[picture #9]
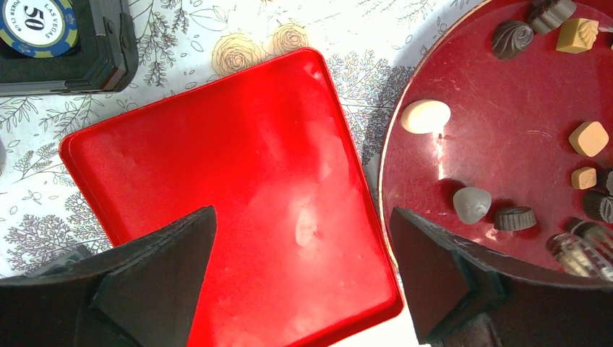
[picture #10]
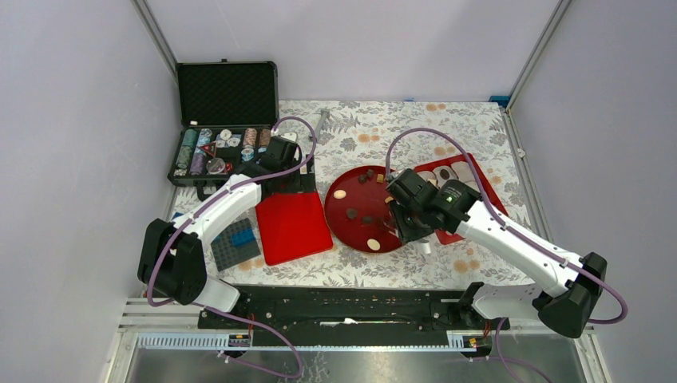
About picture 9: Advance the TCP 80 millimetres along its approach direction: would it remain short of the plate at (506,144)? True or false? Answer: true
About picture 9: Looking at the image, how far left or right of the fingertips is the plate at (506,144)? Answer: Probably 177 millimetres right.
